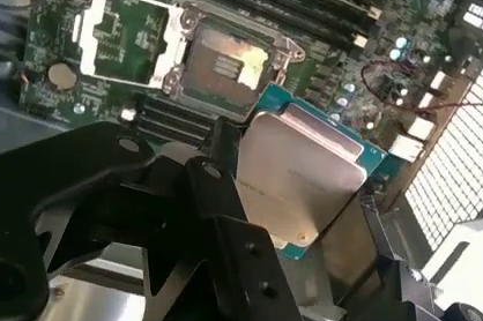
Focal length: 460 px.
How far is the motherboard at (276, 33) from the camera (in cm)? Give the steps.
Actual span ~ 31.3 cm
Opposite edges: (29, 33), (453, 33)
Span in pixels = 453 - 29 = 424 px
Distance = focal length * actual span / span in pixels = 460 * 31.3 / 424 = 34.0 cm
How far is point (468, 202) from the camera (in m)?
0.275
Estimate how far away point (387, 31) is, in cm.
33.5
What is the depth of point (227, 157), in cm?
12.7
